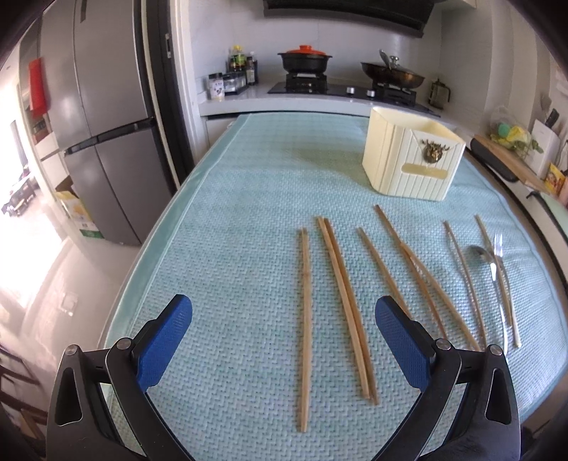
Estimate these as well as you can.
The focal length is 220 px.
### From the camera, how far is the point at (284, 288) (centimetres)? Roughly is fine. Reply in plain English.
22cm.

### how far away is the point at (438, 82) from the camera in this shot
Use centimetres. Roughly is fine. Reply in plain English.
About 78cm.

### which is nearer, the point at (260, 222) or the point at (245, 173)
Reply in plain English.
The point at (260, 222), it seems.

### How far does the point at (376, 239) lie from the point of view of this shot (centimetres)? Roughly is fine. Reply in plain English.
It's 27cm away.

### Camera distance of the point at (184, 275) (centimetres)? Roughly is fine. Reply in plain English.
Around 24cm.

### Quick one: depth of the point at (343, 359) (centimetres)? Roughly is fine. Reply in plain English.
About 17cm from the camera.

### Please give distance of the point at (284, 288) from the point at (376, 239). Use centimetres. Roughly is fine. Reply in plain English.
I'd say 14cm.

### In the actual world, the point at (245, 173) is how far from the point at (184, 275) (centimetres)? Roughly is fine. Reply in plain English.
That's roughly 22cm.

